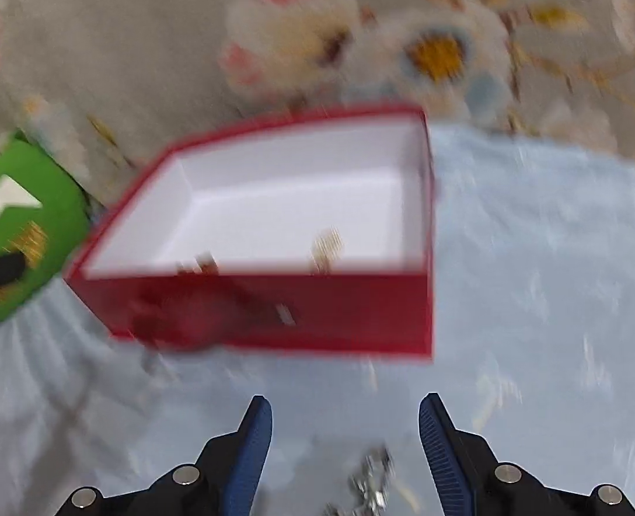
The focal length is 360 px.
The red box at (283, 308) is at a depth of 0.240 meters.
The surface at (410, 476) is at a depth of 0.183 meters.
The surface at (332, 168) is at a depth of 0.435 meters.
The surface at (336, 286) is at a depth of 0.213 meters.
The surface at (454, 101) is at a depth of 0.407 meters.
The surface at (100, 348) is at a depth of 0.331 meters.
